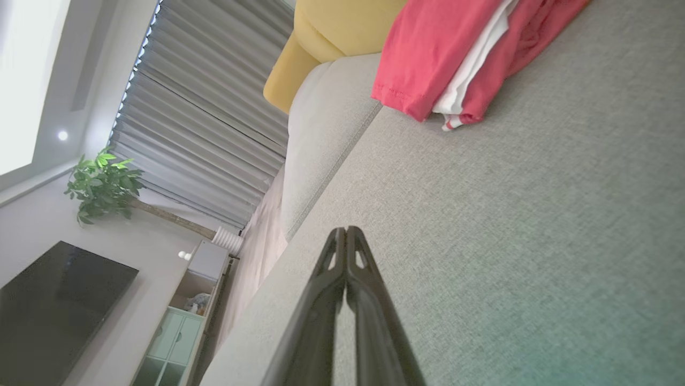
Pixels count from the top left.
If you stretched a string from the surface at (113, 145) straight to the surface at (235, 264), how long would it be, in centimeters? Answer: 228.5 centimeters.
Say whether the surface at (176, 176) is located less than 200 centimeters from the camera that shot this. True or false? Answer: False.
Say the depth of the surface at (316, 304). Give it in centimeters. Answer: 6.8 centimeters.
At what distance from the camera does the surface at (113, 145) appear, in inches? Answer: 131.6 inches.
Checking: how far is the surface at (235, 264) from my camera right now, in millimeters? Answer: 3156 millimeters.
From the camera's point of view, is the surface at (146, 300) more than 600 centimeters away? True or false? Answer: False.
